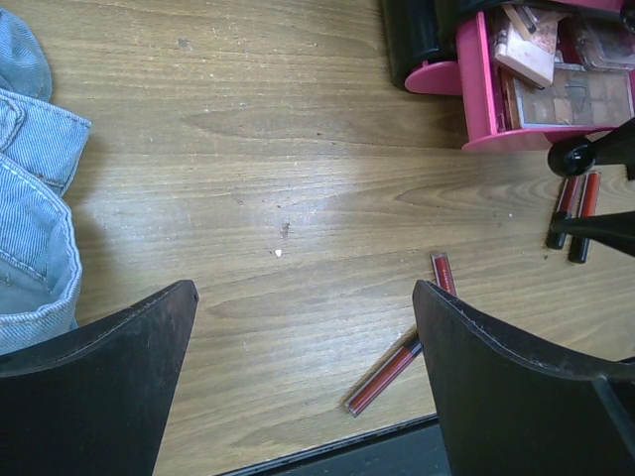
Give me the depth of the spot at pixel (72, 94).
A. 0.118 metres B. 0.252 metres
B.

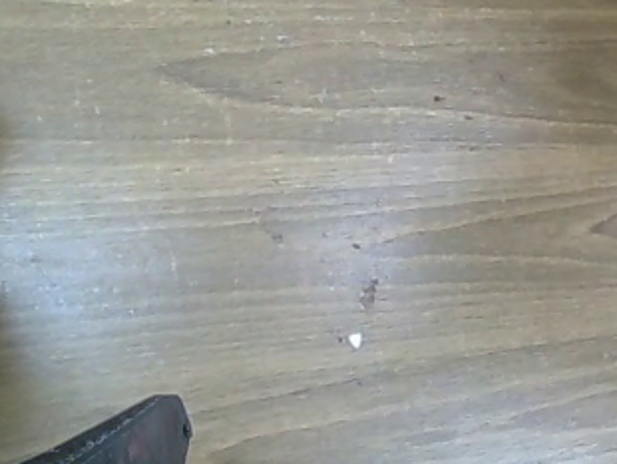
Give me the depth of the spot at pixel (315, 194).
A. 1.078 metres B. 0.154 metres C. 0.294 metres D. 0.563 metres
C.

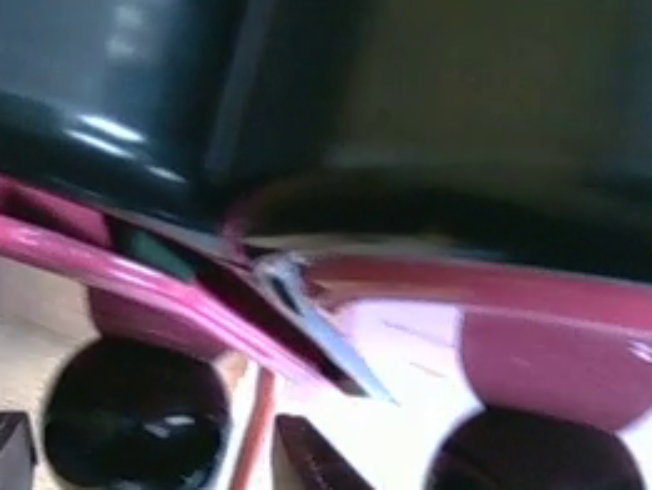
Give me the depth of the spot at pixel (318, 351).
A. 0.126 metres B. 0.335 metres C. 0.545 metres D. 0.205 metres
A.

